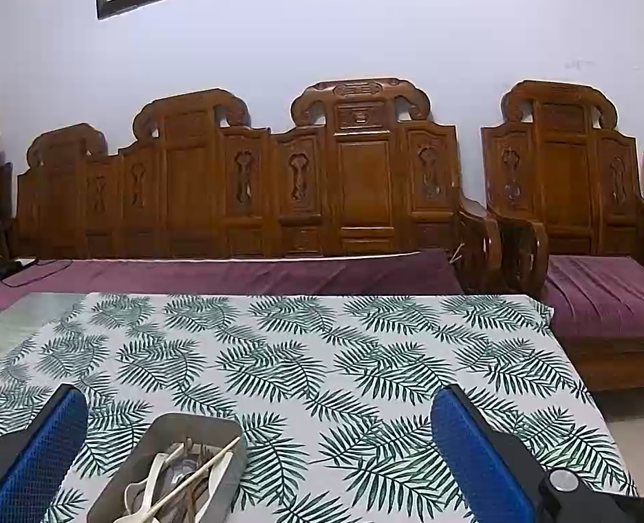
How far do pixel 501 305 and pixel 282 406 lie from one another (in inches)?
21.05

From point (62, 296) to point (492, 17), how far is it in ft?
5.84

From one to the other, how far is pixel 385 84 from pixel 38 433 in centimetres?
160.2

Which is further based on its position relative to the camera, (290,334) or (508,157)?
(508,157)

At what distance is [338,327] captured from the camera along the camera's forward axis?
0.82 m

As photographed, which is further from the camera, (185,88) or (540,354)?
(185,88)

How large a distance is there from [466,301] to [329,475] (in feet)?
1.82

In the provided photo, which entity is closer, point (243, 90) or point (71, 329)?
point (71, 329)

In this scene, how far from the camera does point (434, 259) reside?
1.46 metres

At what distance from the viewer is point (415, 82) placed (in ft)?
4.86

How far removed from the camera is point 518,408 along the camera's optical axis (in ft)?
1.80

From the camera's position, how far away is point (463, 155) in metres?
1.53

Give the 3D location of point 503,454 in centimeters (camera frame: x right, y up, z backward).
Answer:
(4.3, -4.3, -8.4)

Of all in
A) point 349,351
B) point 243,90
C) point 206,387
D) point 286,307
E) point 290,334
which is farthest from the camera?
point 243,90

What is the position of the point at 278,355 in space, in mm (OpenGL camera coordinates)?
(-75, -164, -727)

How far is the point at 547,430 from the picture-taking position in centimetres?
49.5

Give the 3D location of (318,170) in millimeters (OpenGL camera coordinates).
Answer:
(-10, 342, -1572)

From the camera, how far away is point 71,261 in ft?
5.65

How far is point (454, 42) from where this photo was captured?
1.41 metres

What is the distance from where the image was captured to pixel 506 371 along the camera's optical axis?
638 mm

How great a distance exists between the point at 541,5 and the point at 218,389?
173.6 centimetres

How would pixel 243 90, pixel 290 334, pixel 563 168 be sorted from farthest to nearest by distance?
1. pixel 243 90
2. pixel 563 168
3. pixel 290 334

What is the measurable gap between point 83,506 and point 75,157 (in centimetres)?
178.8
